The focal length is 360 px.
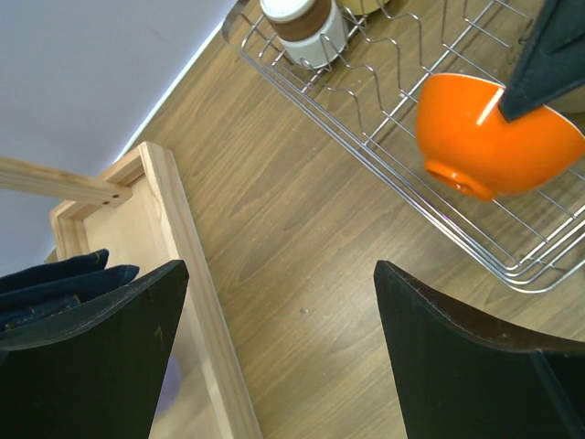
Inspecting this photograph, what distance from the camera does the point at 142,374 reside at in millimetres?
108

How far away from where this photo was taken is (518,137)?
0.210 meters

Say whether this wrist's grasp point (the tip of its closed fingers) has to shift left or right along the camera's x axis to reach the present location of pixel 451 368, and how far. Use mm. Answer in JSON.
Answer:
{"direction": "right", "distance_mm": 41}

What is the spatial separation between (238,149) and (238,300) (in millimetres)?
208

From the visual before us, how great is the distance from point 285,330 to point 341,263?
4.34 inches

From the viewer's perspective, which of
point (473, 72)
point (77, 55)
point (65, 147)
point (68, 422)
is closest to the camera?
point (68, 422)

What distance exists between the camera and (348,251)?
420 mm

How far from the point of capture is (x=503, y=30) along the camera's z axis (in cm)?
37.2

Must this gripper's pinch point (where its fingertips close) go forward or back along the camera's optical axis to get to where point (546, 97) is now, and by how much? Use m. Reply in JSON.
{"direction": "forward", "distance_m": 0.042}

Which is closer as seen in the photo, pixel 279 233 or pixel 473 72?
pixel 473 72

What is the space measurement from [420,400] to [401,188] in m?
0.320

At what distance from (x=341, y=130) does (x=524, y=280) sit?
255 millimetres

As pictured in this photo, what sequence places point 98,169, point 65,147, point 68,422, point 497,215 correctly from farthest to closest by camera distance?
point 98,169 → point 65,147 → point 497,215 → point 68,422

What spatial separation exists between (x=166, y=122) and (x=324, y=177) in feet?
0.953

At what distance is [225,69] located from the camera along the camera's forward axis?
20.77 inches

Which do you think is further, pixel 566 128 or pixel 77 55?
pixel 77 55

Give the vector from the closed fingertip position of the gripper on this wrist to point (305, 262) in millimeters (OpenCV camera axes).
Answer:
(20, 29, 292)

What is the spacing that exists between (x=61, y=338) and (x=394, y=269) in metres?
0.102

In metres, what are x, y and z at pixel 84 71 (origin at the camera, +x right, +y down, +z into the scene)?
(-0.285, -0.206, 0.480)

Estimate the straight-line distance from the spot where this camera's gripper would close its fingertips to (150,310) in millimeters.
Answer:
54

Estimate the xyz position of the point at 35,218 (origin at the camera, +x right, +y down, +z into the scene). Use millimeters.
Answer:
(-443, -10, 604)

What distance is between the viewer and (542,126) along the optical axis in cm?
20.3

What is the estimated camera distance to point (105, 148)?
58.7cm

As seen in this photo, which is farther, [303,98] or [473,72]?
[303,98]

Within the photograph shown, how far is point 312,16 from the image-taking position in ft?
1.189

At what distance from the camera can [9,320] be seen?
27.1 cm

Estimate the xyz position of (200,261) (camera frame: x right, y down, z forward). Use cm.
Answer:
(-13.1, 5.2, 49.6)
